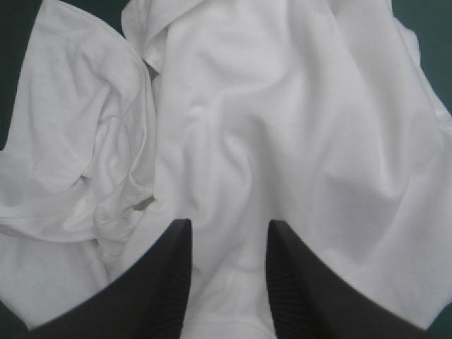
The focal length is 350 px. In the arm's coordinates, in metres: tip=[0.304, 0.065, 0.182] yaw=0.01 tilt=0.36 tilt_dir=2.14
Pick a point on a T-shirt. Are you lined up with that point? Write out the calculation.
T-shirt: pixel (283, 127)
Spot straight below the gripper: (256, 197)
Error right in the picture ≈ 0.015 m
Error up in the picture ≈ 0.043 m
Picture right, in the arm's axes = (cos(yaw), sin(yaw)) = (cos(0.01), sin(0.01)) = (1.000, 0.010)
Picture up, in the arm's axes = (-sin(yaw), cos(yaw)) = (-0.010, 1.000)
Move = error right · picture right + error up · picture up = 0.015 · (1.000, 0.010) + 0.043 · (-0.010, 1.000) = (0.015, 0.043) m
New position = tip + move = (0.304, 0.065) + (0.015, 0.043) = (0.319, 0.108) m
Distance to move = √(0.015² + 0.043²) = 0.046 m
Lined up (within 0.02 m)? 0.046 ≥ 0.02, so no
